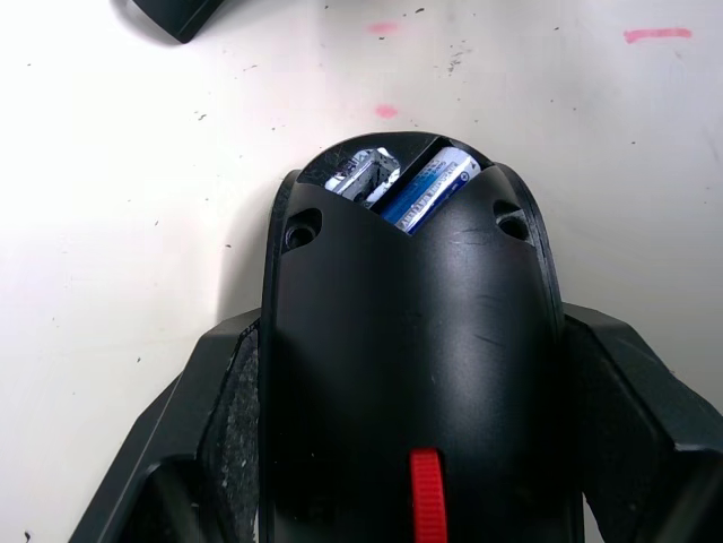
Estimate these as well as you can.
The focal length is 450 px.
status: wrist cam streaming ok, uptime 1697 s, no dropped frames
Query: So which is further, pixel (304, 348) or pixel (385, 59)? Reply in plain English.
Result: Given pixel (304, 348) and pixel (385, 59), the farther one from the lens is pixel (385, 59).
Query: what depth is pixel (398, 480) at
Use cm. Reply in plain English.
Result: In camera coordinates, pixel (398, 480) has a depth of 6.9 centimeters.
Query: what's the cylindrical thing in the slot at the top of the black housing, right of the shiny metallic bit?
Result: a battery
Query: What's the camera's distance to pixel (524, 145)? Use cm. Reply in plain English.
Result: The distance from the camera to pixel (524, 145) is 12.2 centimeters.
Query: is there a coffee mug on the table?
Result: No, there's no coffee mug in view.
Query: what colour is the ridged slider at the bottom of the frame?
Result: It's red.
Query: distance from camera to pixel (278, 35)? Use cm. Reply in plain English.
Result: The distance between the lens and pixel (278, 35) is 14.2 centimeters.
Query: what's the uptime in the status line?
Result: The uptime is 1697 s.
